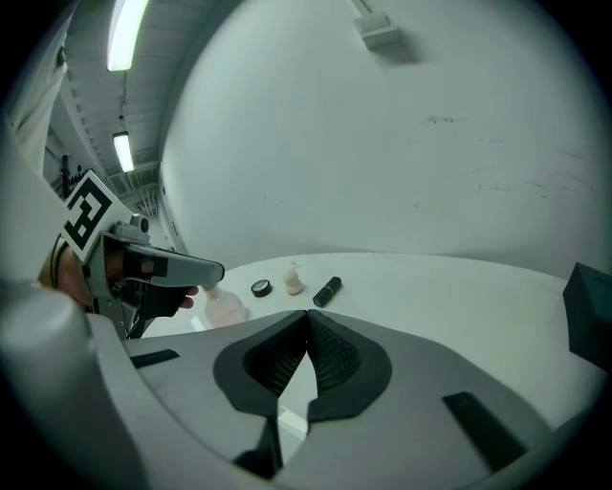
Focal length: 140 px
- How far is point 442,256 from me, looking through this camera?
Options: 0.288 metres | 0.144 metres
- 0.288 metres
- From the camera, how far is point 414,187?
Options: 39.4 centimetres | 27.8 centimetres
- 27.8 centimetres
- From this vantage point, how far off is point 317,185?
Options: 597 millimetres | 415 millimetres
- 415 millimetres
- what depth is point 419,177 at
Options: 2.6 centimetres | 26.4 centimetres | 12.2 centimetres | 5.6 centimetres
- 26.4 centimetres
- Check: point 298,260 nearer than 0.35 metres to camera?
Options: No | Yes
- No
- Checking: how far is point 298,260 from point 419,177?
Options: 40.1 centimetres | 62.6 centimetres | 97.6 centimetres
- 40.1 centimetres
